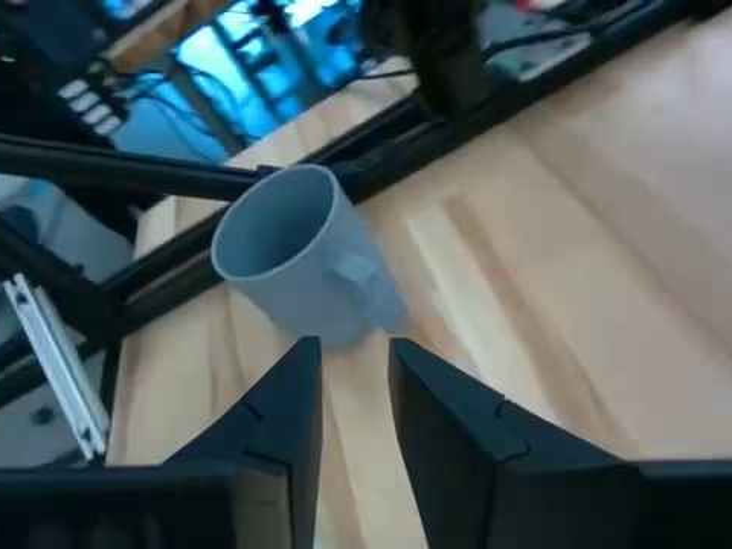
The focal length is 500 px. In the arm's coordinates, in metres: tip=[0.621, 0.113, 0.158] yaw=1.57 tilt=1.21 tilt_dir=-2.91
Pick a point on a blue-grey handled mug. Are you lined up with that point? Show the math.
Blue-grey handled mug: at (330, 261)
Spot straight below the gripper: (538, 546)
Error right in the picture ~ -0.049 m
Error up in the picture ~ 0.121 m
Picture right, in the arm's axes = (cos(yaw), sin(yaw)) = (cos(1.57), sin(1.57)) = (0.001, 1.000)
Picture up, in the arm's axes = (-sin(yaw), cos(yaw)) = (-1.000, 0.001)
Move = error right * picture right + error up * picture up = -0.049 * (0.001, 1.000) + 0.121 * (-1.000, 0.001) = (-0.121, -0.049) m
Goal = tip + move = (0.621, 0.113) + (-0.121, -0.049) = (0.500, 0.064) m
Length of the move = sqrt((-0.121)**2 + (-0.049)**2) = 0.131 m
Lined up (within 0.02 m)? 0.131 >= 0.02, so no
